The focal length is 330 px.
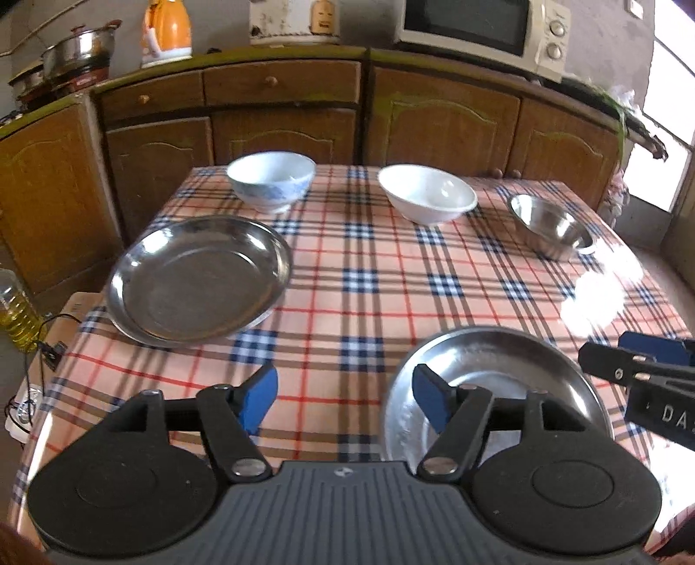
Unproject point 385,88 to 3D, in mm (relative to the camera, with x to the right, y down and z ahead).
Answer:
(92, -485, 642)

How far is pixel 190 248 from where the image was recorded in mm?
383

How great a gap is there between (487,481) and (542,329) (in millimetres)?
342

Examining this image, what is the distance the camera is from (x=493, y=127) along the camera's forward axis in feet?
2.214

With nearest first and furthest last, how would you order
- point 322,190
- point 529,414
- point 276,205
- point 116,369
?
1. point 529,414
2. point 116,369
3. point 276,205
4. point 322,190

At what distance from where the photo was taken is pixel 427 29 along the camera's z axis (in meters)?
0.583

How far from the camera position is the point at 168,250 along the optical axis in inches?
14.52

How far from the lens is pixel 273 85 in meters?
0.622

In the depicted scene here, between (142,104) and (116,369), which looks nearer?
(116,369)

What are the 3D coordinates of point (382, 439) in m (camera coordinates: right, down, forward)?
(0.026, 0.101, 0.213)

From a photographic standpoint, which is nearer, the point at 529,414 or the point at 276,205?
the point at 529,414

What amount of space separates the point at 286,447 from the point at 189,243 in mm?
289

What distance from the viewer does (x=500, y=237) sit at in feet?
1.558

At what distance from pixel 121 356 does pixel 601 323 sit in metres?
0.577

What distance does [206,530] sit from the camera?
40 mm

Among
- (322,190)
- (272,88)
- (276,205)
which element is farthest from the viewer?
(272,88)

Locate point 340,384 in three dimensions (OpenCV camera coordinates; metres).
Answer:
(-0.005, 0.076, 0.275)

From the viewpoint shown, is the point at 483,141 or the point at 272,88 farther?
the point at 483,141

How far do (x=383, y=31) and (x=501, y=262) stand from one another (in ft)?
3.363

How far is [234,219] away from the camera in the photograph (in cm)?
39.9

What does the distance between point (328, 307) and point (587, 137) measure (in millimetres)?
885

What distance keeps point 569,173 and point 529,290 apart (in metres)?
0.629

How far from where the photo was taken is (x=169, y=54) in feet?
2.086
